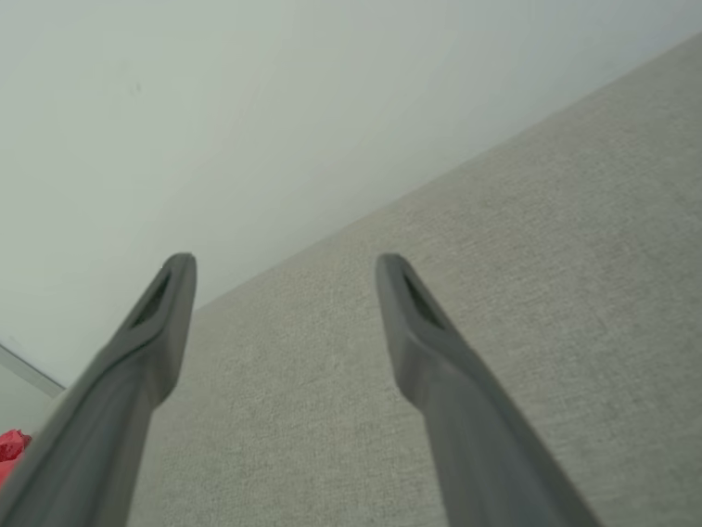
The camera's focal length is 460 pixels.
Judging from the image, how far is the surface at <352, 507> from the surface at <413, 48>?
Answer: 47.2 cm
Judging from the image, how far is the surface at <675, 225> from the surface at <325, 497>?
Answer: 23.2 cm
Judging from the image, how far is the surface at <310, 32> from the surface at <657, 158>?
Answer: 37.4 cm
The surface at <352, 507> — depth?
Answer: 23.9 cm
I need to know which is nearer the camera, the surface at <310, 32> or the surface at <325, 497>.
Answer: the surface at <325, 497>
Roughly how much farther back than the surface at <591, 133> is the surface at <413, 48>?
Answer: 16.4 cm
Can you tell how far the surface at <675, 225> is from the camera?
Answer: 25.5 cm
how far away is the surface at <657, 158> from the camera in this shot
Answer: 29.8 cm
